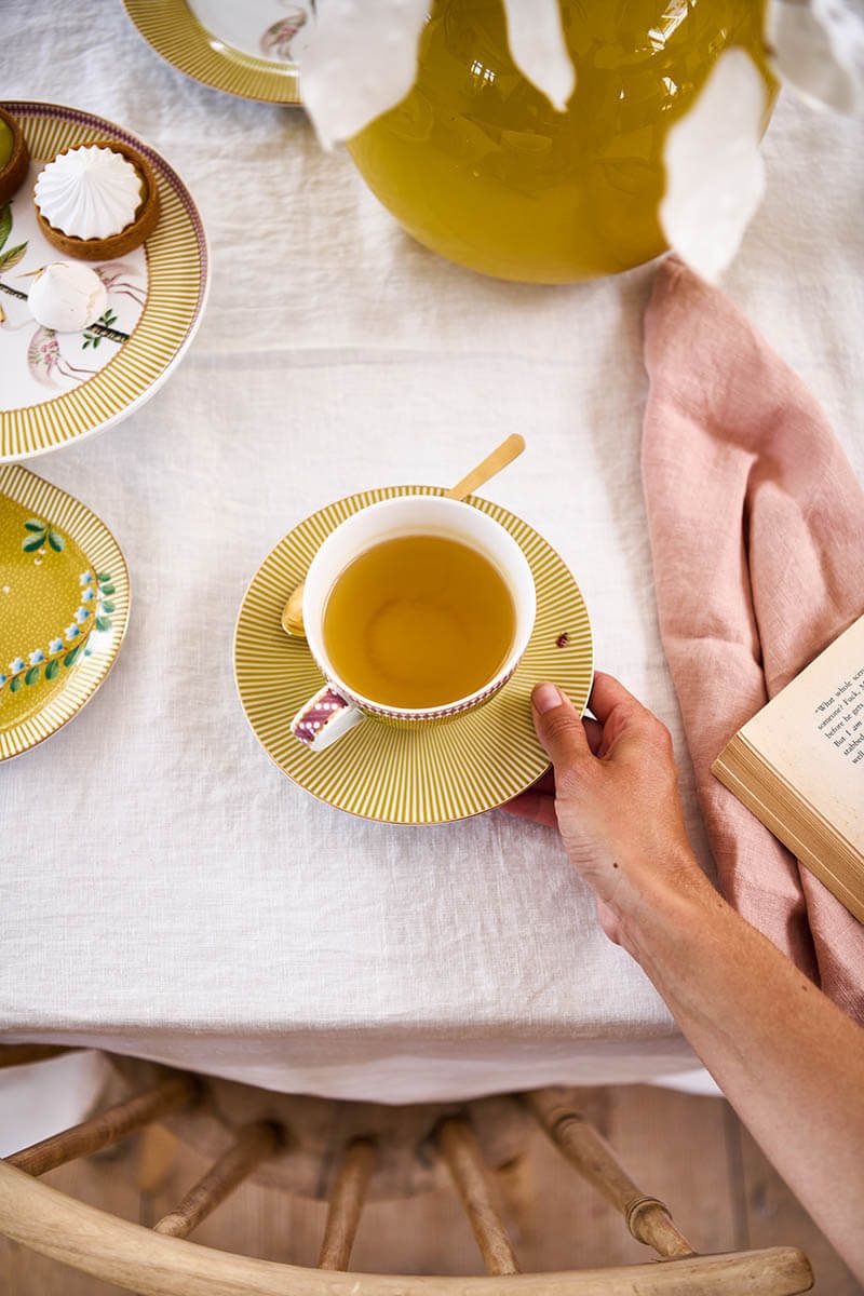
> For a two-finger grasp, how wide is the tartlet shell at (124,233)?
~58 millimeters
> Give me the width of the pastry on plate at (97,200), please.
~57 millimeters
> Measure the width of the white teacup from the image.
~97 millimeters
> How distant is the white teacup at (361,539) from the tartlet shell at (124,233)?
~186 millimeters
